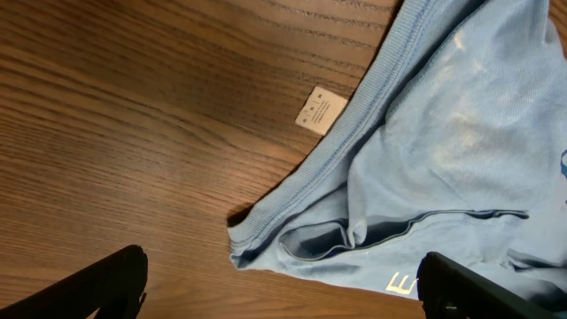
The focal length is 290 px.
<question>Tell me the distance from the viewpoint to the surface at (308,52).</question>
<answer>Roughly 156 millimetres</answer>
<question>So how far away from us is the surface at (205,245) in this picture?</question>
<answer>Roughly 224 millimetres</answer>
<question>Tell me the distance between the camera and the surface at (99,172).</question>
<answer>Roughly 176 millimetres</answer>
